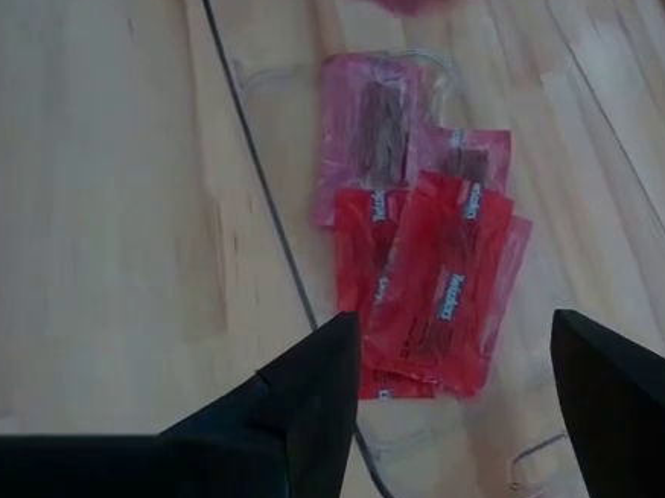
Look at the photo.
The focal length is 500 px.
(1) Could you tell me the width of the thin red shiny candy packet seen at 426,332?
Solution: 6.5 cm
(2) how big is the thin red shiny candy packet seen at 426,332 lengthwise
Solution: 11.2 cm
